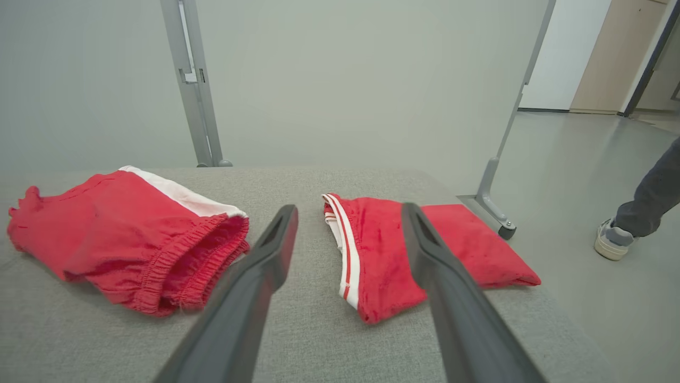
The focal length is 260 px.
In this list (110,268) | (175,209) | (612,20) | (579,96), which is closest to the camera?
(110,268)

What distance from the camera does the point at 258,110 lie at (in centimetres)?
75.7

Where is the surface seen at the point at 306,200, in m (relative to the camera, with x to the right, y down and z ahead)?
(-0.047, 0.014, 0.387)

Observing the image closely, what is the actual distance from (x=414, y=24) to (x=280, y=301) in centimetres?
77.2

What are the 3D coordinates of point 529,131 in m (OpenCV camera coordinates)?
(1.728, -0.547, 2.314)

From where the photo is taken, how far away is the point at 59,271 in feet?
0.722

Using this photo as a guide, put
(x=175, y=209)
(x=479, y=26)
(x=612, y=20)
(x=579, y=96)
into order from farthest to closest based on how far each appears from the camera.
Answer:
(x=579, y=96) → (x=612, y=20) → (x=479, y=26) → (x=175, y=209)

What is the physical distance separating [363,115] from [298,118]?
198 mm

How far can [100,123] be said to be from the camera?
27.29 inches

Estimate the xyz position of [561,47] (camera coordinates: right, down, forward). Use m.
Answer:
(2.452, -1.588, 2.731)

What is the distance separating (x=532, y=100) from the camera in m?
2.995

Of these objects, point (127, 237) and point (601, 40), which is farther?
point (601, 40)

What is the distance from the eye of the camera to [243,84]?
2.344ft

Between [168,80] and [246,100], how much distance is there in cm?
19.9

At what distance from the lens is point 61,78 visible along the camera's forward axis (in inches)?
24.51

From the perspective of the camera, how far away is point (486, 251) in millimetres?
284

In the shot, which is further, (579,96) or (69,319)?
(579,96)

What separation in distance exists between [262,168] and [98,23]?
0.566m

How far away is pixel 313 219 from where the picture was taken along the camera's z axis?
1.138ft

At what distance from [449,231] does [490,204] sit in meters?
0.827

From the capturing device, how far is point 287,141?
0.815 metres

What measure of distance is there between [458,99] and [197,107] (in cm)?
79.0

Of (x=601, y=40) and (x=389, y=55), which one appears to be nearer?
(x=389, y=55)
